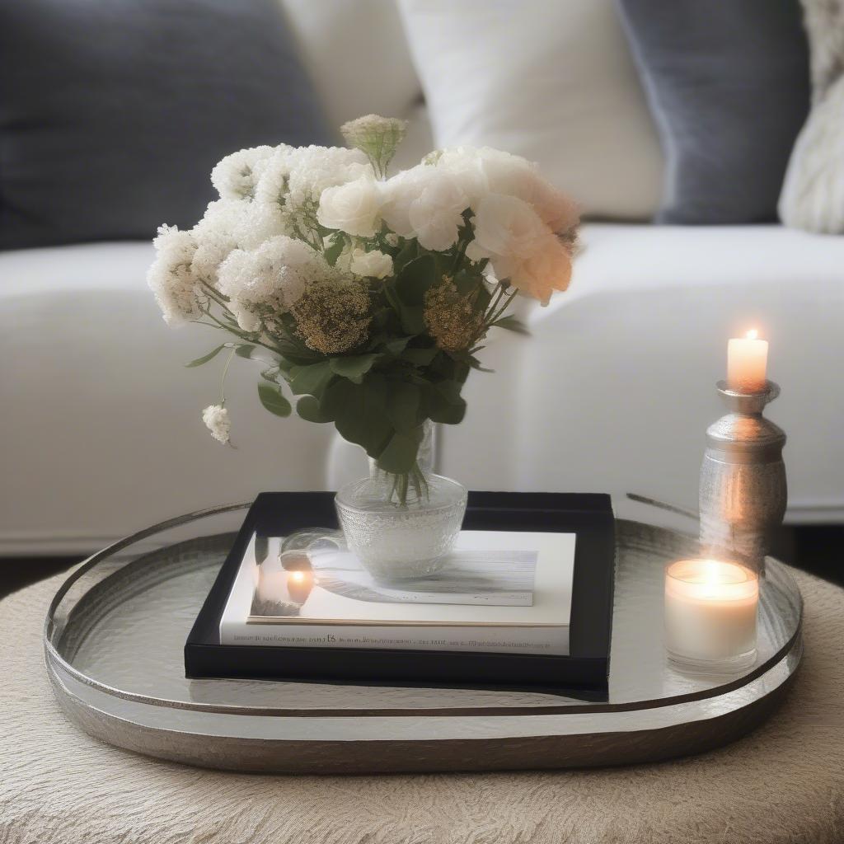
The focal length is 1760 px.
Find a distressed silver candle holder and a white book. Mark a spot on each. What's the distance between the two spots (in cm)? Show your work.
Distressed silver candle holder: pixel (742, 479), depth ≈ 138.9 cm
White book: pixel (414, 611), depth ≈ 126.9 cm
Offset in the image plane ≈ 27.4 cm
Depth offset = 138.9 - 126.9 = 12.0 cm
Distance = √(offset in the image plane² + depth offset²) = √(27.4² + 12.0²) = 29.9 cm
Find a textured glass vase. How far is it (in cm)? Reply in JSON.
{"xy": [400, 521], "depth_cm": 133.0}
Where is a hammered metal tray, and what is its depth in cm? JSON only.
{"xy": [388, 723], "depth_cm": 121.0}
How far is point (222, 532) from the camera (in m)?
1.57
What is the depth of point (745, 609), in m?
1.26
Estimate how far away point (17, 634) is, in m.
1.41
